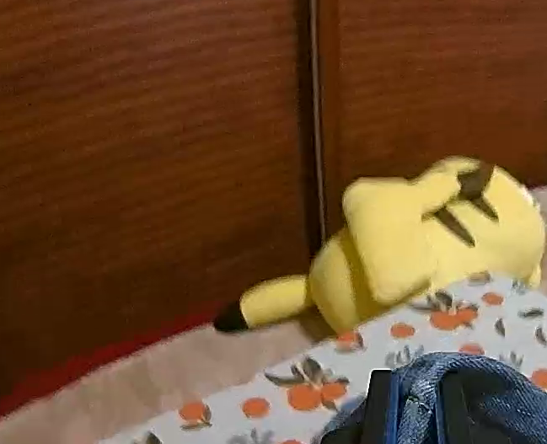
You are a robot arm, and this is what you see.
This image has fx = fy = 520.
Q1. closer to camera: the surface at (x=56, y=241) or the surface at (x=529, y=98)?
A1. surface at (x=56, y=241)

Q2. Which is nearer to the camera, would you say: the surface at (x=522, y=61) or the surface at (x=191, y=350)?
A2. surface at (x=191, y=350)

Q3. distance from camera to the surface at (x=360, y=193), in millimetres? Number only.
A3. 750

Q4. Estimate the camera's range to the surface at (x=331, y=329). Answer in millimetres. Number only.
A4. 798

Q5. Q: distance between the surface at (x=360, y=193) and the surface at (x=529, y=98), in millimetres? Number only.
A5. 609

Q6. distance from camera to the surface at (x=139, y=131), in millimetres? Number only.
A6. 771

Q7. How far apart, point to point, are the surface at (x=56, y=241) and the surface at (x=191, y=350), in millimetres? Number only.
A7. 268

